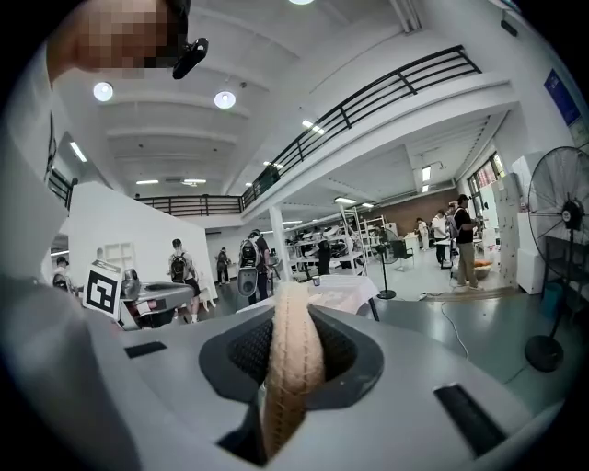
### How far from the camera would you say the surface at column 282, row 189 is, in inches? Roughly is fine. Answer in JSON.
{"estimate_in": 135}

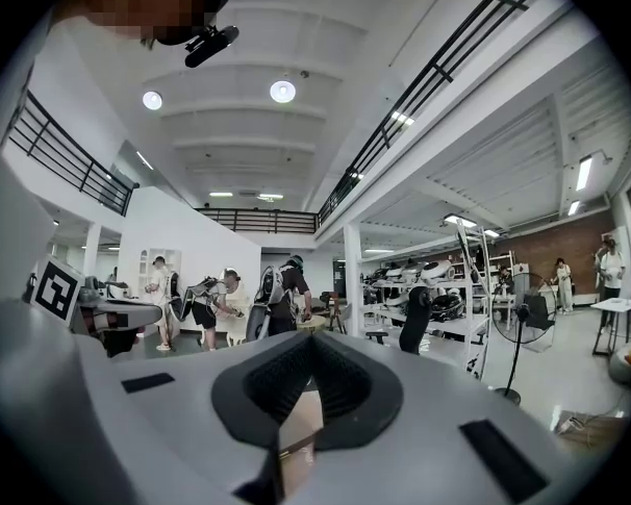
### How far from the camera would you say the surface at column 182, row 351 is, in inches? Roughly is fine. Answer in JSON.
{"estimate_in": 77}

